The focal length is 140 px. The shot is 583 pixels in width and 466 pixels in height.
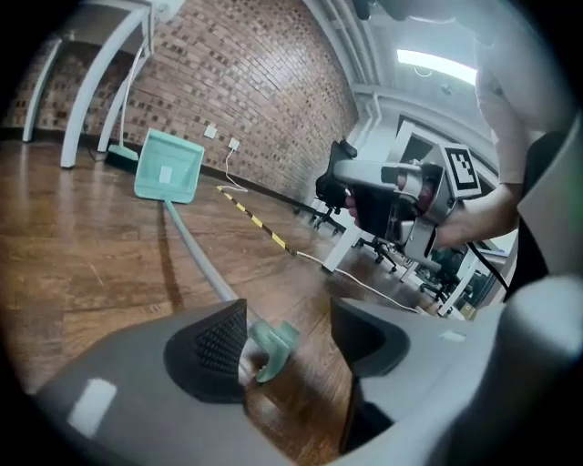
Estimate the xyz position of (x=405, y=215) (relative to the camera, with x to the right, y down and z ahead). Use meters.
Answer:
(0.161, -0.023, 0.159)

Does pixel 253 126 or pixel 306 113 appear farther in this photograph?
pixel 306 113

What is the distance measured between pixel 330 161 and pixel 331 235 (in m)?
0.86

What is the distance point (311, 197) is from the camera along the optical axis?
2.69 metres

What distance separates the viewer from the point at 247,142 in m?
1.21

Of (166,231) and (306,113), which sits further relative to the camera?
(306,113)

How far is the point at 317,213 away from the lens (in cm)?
165.4

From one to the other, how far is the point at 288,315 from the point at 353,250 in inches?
47.94

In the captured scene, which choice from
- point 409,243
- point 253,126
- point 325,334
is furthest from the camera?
point 253,126

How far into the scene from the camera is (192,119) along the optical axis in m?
0.75

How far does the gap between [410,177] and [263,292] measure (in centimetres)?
32.3

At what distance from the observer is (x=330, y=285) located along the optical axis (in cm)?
44.6

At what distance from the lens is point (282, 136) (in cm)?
144.5

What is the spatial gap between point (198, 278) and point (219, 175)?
128.6 cm

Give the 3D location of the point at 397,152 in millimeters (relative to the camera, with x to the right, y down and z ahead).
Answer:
(407, -304, 400)

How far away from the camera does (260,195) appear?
1587 millimetres

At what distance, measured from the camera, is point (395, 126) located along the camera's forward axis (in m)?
1.81
